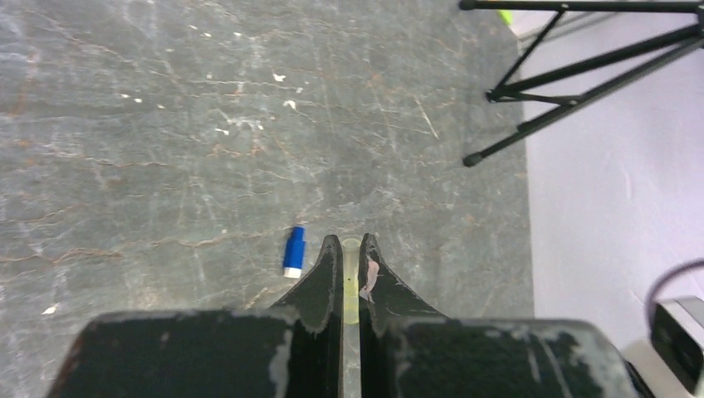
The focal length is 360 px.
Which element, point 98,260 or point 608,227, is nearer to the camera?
point 98,260

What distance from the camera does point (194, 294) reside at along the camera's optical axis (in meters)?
0.243

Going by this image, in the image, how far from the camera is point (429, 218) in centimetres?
45.7

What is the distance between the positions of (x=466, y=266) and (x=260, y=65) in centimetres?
38.0

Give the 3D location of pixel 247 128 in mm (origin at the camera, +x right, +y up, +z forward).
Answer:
(-88, 57, 286)

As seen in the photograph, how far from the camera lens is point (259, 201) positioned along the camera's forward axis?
0.286 m

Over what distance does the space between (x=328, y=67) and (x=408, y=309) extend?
324mm

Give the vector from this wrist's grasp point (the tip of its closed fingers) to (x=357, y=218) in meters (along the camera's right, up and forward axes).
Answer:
(0.002, 0.000, 0.214)

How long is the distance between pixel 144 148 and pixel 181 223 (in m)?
0.054

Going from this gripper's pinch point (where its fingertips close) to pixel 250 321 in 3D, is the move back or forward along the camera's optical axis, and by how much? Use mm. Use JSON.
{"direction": "back", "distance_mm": 115}

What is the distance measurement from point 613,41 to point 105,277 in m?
0.895

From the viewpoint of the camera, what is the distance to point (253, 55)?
29.6cm

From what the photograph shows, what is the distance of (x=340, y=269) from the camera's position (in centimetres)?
10.5

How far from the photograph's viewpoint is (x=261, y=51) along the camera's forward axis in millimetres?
303

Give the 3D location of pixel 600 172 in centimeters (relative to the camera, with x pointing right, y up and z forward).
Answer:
(46.4, 5.4, 67.9)

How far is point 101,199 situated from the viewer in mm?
211

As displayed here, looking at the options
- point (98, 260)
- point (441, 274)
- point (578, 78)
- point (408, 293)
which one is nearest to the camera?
point (408, 293)

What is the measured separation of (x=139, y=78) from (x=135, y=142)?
0.142 feet

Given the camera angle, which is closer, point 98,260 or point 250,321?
point 250,321

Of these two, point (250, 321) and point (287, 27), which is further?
point (287, 27)

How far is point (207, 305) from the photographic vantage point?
24.9 cm

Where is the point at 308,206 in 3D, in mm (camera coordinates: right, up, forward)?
(-44, -5, 321)

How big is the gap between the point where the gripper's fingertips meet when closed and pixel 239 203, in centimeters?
15.4

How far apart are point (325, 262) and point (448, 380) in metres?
0.082

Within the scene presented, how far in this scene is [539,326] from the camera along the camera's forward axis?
0.034 meters

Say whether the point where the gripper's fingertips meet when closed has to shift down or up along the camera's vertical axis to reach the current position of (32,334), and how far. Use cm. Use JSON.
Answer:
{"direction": "down", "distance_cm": 5.1}

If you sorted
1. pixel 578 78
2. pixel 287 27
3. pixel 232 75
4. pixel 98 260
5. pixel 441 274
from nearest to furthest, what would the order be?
1. pixel 98 260
2. pixel 232 75
3. pixel 287 27
4. pixel 441 274
5. pixel 578 78
